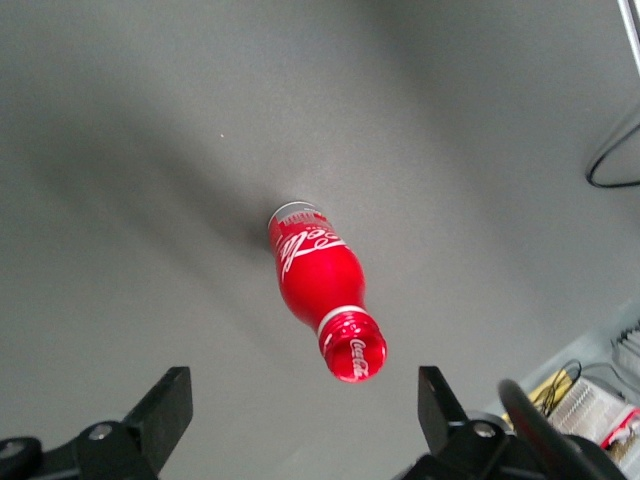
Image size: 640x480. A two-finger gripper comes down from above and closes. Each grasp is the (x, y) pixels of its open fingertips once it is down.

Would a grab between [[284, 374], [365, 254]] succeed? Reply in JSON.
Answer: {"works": true}

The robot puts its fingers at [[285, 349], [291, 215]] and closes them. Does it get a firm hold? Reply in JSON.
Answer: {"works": false, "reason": "slips"}

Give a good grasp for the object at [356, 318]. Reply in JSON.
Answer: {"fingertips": [[285, 334], [375, 279]]}

